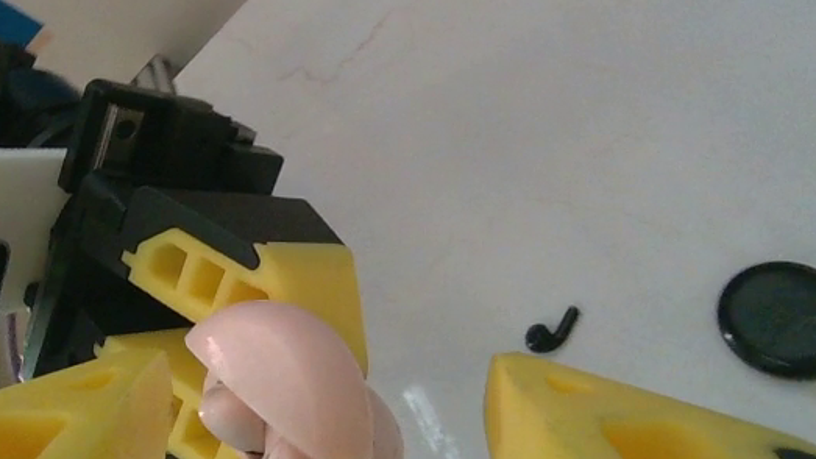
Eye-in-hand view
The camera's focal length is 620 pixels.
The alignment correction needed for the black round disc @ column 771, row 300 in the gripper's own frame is 18.9cm right and 9.7cm down.
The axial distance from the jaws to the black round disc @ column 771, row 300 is 13.6cm.
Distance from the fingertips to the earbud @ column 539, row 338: 25.9cm.
